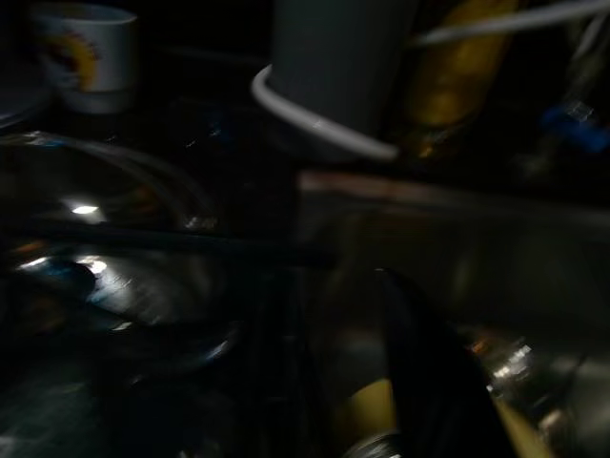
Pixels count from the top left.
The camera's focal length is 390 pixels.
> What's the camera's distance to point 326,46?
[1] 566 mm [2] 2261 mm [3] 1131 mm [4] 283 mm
4
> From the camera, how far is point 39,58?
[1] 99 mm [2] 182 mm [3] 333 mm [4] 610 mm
3
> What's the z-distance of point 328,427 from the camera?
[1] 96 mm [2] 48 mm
1
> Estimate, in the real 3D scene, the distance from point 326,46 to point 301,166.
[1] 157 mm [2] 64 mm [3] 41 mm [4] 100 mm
4
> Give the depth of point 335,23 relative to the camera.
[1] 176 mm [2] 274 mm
2
